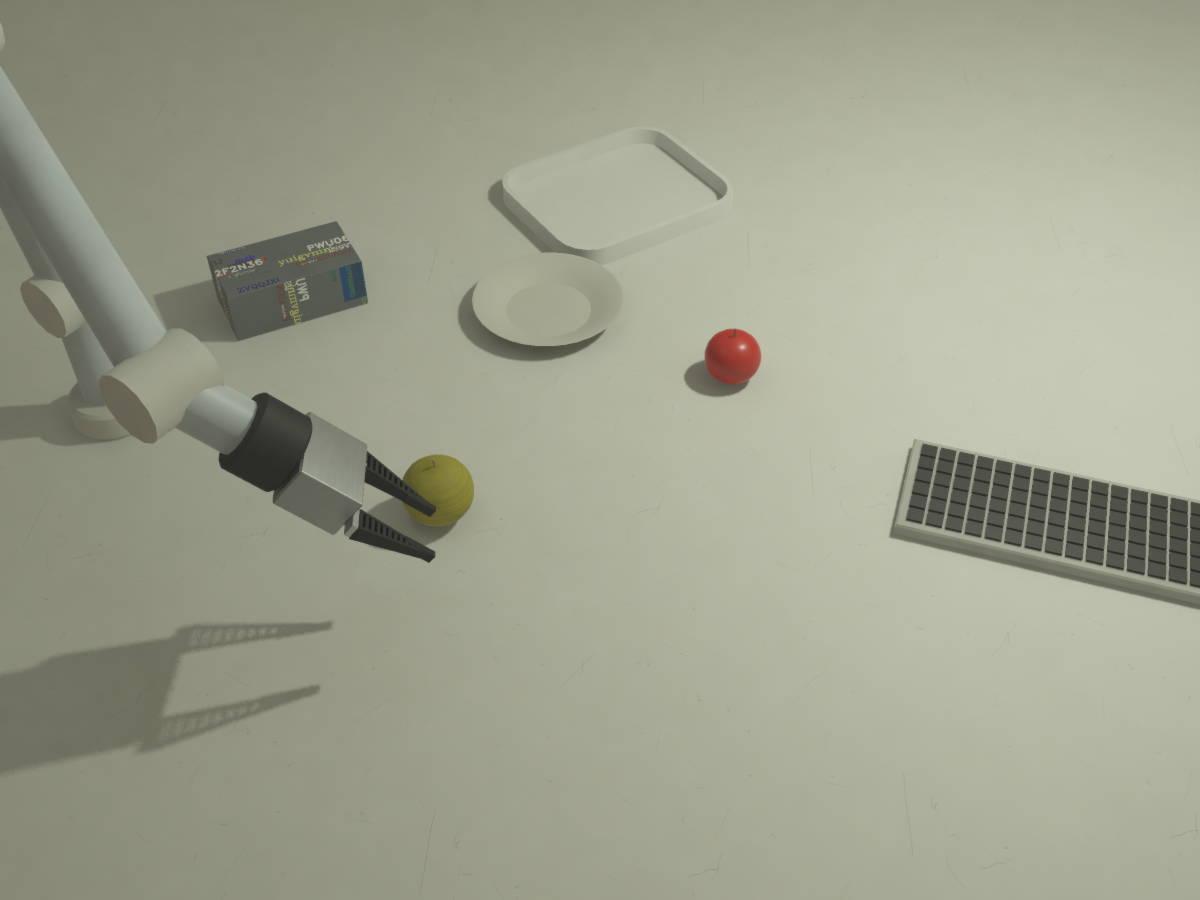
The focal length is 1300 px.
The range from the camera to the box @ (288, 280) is 4.9 ft.
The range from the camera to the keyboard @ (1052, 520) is 4.2 ft.
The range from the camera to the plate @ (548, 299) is 5.1 ft.
